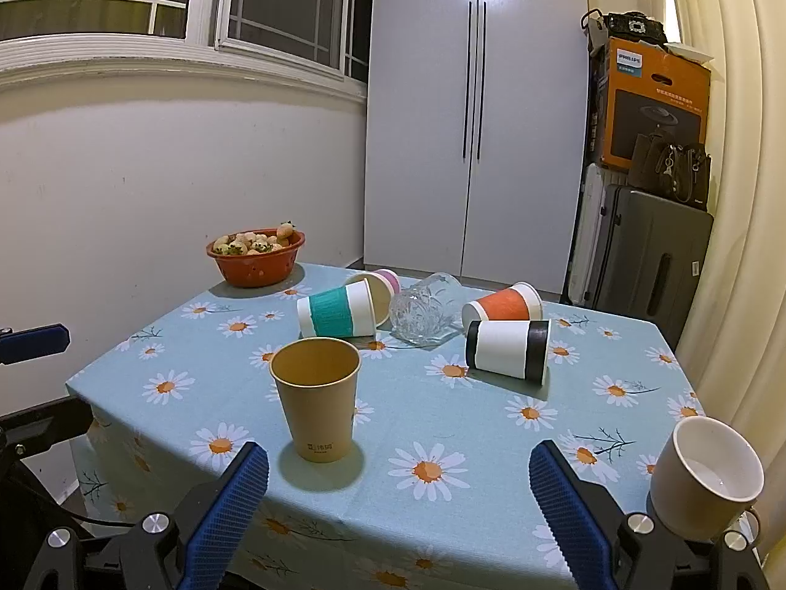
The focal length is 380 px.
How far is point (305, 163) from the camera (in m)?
1.276
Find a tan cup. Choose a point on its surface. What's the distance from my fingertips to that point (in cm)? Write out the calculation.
Where the fingertips would meet: pixel (398, 453), depth: about 12.9 cm
Tan cup: pixel (316, 371), depth: about 31.4 cm
Forward = object depth - fingertip depth = 31.4 - 12.9 = 18.5 cm
Right of the fingertips: about -6.8 cm
Down from the fingertips: about -1.8 cm
Distance = sqrt(forward^2 + right^2 + down^2) = sqrt(18.5^2 + (-6.8)^2 + (-1.8)^2) = 19.8 cm
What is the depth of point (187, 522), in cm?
6.9
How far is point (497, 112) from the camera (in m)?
1.373
